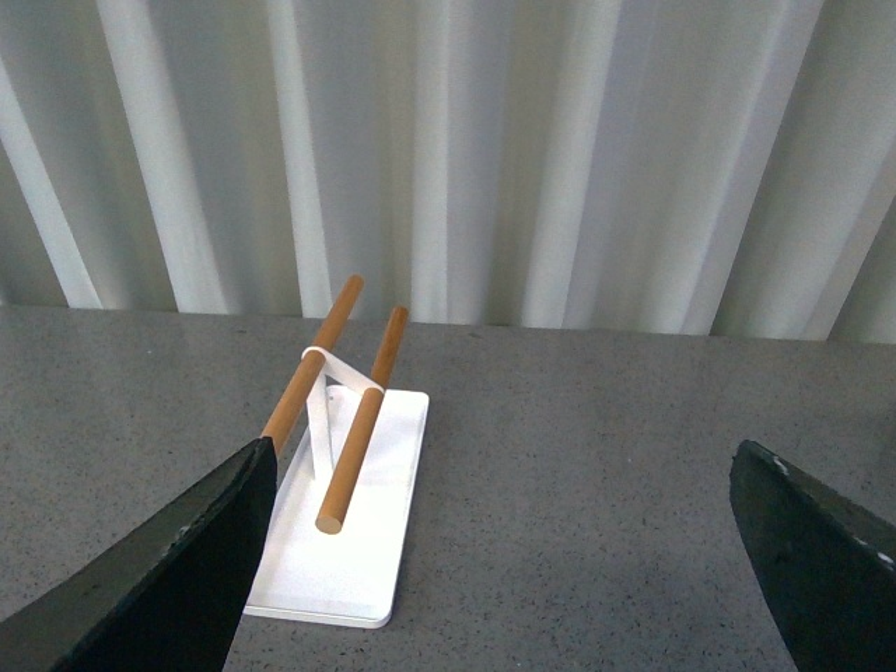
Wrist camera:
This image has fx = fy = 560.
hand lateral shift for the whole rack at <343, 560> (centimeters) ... 8.3 to the left
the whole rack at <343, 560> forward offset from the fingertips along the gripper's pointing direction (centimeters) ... 19.2
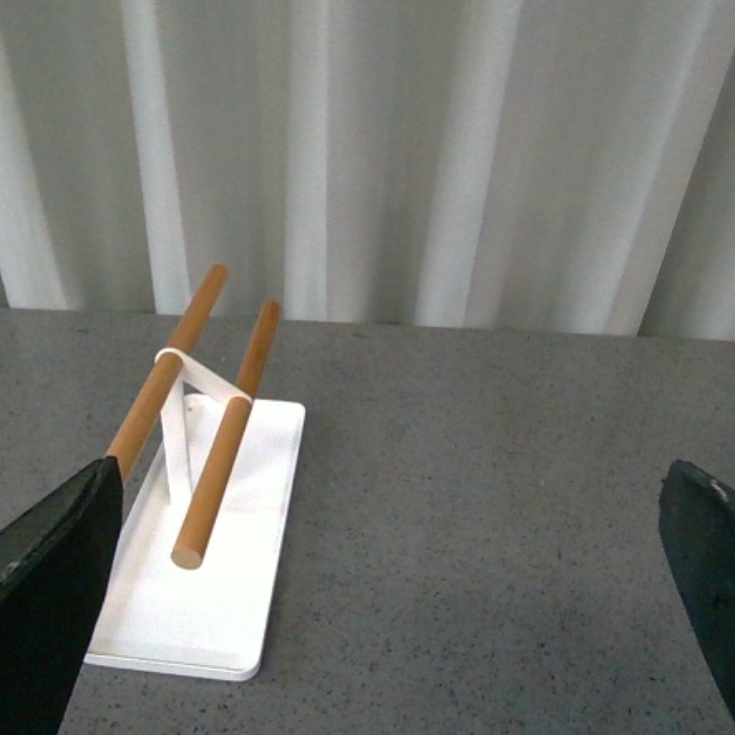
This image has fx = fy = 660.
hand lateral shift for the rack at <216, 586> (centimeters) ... 7.6 to the left
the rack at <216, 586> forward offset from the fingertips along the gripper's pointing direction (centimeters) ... 20.6
